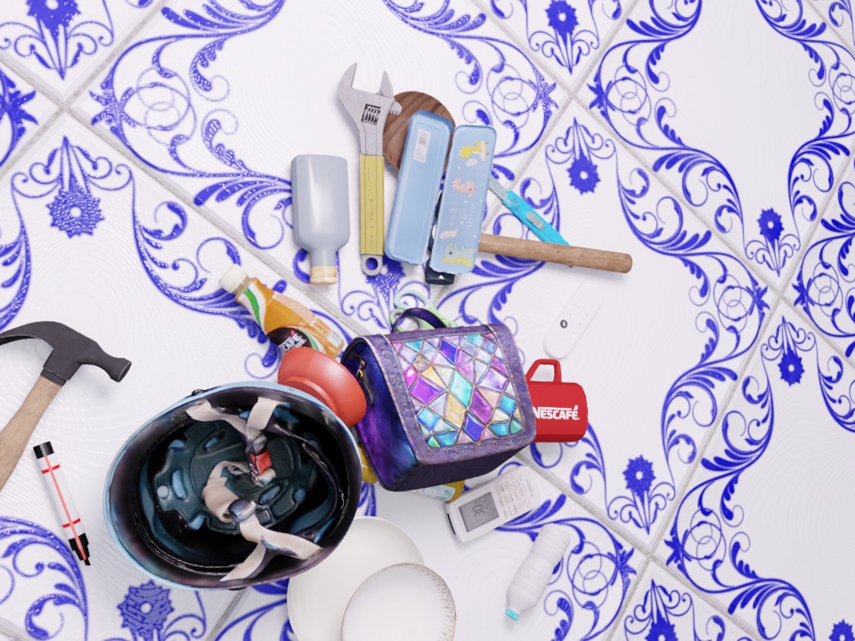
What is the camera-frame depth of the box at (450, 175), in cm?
108.0
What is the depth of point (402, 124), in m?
1.092
